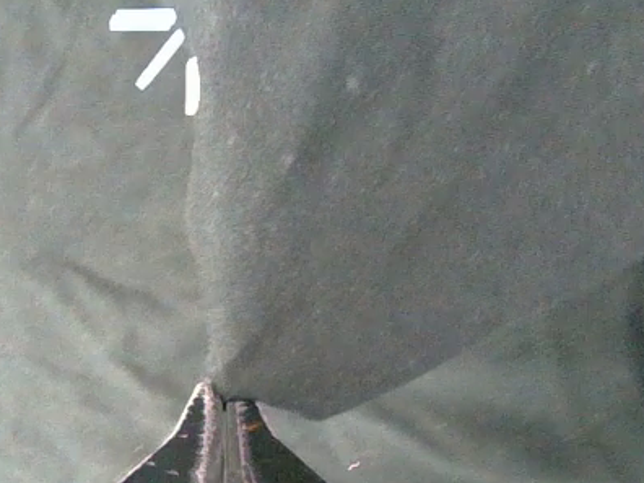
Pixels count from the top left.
the black cloth at x=459, y=121 L/R of the fingertips	Right.
fingers to the black cloth at x=459, y=121 forward along the gripper's axis	0.071m.
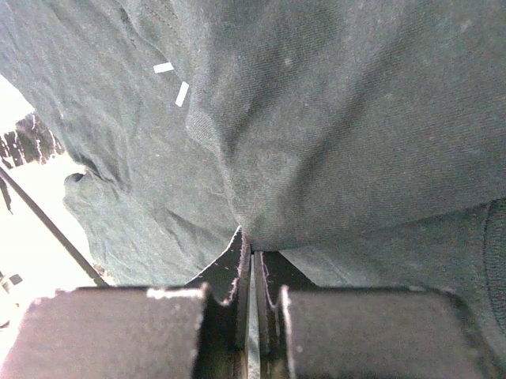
the black cloth at x=337, y=130 L/R of the fingertips	Right.
fingers to the black cloth at x=337, y=130 forward along the gripper's axis	0.005m.
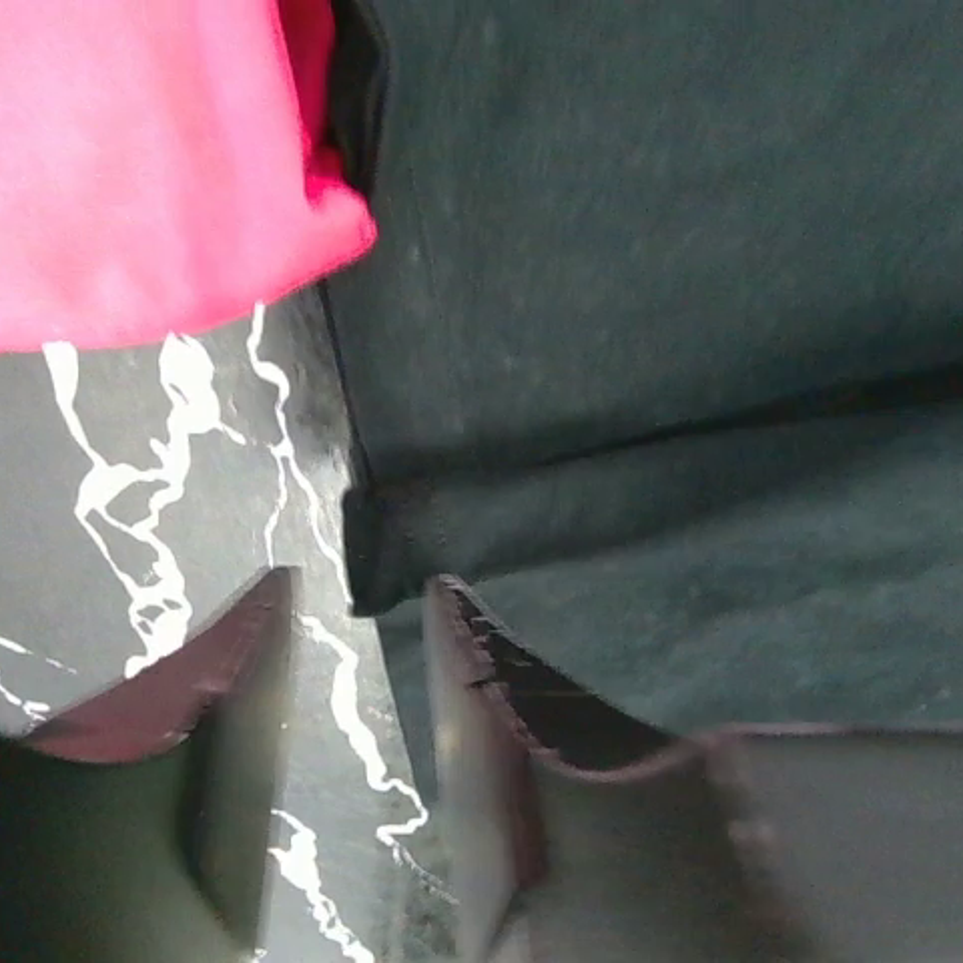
the black cloth at x=673, y=322 L/R of the fingertips	Right.
fingers to the black cloth at x=673, y=322 forward along the gripper's axis	0.039m.
